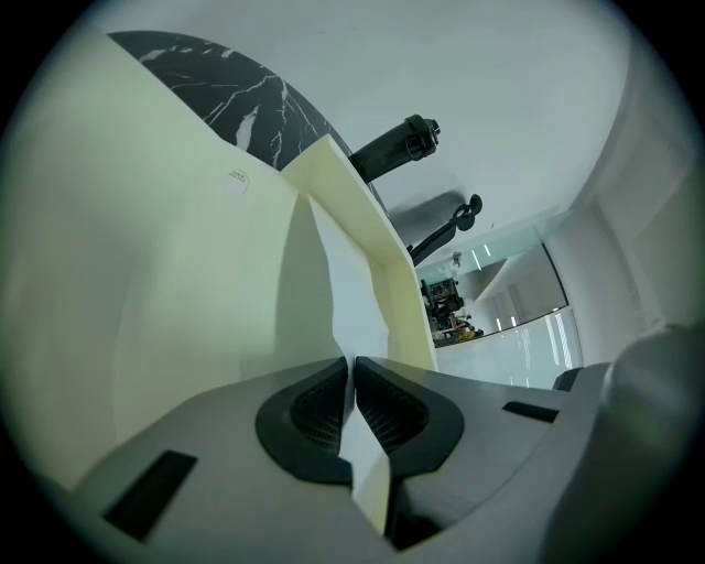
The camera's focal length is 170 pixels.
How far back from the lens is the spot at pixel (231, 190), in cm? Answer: 9.1 cm
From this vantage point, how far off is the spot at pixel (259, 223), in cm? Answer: 10.5 cm
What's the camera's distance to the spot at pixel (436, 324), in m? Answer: 4.538 m
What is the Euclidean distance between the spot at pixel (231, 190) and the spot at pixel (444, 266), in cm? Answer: 183.1 cm
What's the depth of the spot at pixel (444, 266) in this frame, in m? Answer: 1.597 m
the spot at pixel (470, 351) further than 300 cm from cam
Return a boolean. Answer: false
